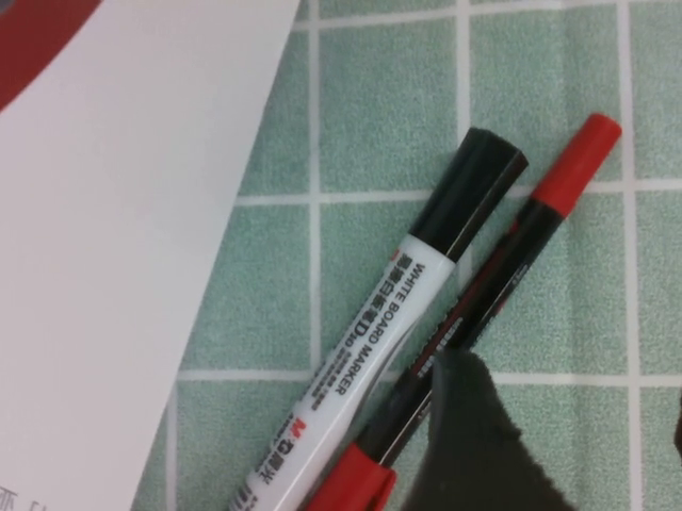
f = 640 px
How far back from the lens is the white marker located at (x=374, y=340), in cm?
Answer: 15.9 cm
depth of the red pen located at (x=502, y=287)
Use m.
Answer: 0.159 m
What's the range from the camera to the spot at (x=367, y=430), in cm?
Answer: 16.3 cm
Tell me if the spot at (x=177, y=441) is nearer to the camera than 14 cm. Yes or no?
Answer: no
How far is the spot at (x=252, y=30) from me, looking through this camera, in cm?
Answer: 15.8 cm
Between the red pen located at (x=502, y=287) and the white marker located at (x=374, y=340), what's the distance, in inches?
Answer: 1.3 in
